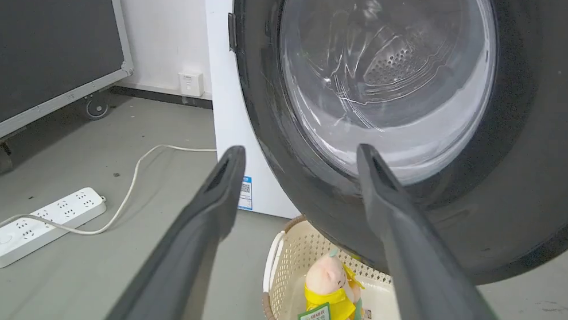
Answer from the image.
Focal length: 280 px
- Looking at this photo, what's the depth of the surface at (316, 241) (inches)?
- Roughly 22.9 in.
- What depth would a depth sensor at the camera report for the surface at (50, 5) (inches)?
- 32.0 in or so.
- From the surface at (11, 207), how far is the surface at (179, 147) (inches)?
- roughly 18.0 in
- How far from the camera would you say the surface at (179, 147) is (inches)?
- About 39.5 in from the camera.
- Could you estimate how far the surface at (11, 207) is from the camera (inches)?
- Maybe 30.5 in.
